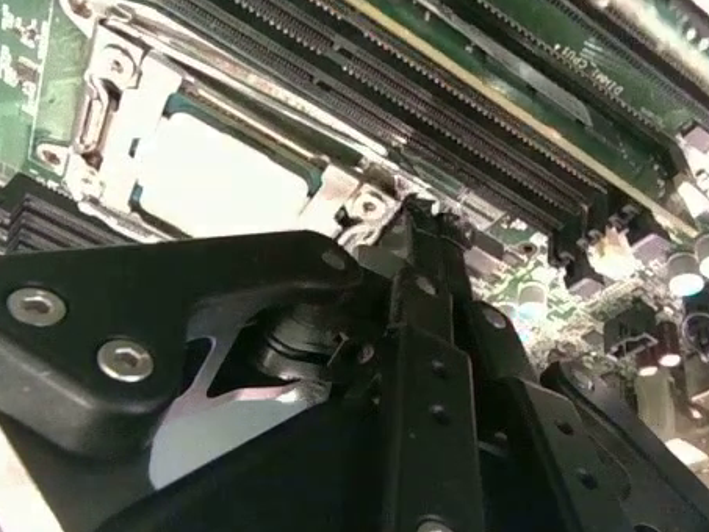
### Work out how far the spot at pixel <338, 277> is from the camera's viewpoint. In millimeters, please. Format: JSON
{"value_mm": 112}

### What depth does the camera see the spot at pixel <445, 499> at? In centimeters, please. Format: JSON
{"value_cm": 7}

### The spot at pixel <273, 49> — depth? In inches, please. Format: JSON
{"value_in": 5}

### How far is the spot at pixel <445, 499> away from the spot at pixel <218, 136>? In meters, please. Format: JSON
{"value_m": 0.11}

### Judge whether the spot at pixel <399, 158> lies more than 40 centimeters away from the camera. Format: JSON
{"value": false}

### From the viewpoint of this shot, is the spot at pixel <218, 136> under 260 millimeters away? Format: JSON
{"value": true}

